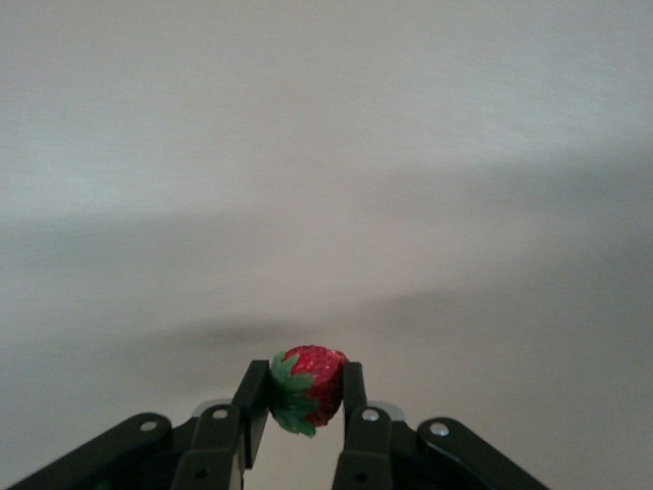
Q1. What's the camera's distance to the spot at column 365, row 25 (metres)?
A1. Approx. 0.209 metres.

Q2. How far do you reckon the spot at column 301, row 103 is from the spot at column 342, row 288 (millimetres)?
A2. Approx. 106 millimetres.

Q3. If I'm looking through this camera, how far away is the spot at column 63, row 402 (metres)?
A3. Approx. 0.244 metres.

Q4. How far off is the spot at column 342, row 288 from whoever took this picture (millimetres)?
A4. Approx. 234 millimetres.

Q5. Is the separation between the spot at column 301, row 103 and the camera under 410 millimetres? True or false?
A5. True.

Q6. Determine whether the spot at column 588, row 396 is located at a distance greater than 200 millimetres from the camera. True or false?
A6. True.

